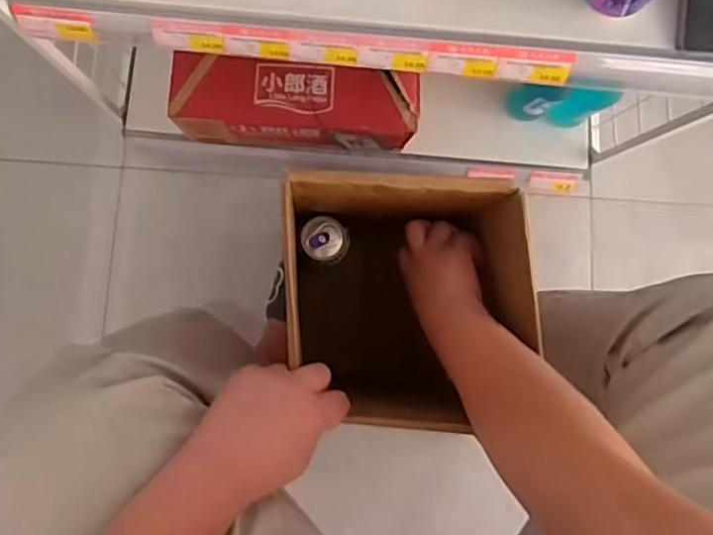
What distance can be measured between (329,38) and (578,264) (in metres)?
0.71

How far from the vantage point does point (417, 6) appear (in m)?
0.61

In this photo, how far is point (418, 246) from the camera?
0.71 m

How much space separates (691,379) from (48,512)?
538mm

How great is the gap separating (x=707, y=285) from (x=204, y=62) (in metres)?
0.62

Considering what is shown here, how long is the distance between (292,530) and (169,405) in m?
0.14

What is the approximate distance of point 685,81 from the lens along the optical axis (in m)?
0.63

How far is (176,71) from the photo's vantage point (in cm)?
75.5

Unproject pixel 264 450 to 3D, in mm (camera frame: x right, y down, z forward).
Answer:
(-73, 136, 496)

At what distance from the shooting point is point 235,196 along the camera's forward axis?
3.428ft

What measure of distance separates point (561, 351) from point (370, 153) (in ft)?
1.30

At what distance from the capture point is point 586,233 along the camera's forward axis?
3.539ft

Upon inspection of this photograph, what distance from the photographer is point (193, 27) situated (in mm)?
533

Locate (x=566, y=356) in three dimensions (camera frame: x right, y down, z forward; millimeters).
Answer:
(228, 89, 712)

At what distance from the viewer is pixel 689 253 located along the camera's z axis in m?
1.23

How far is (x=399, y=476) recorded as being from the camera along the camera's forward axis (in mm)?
1037

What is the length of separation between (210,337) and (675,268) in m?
0.91

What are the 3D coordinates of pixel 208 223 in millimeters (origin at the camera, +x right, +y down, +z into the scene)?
(-268, -85, 1075)
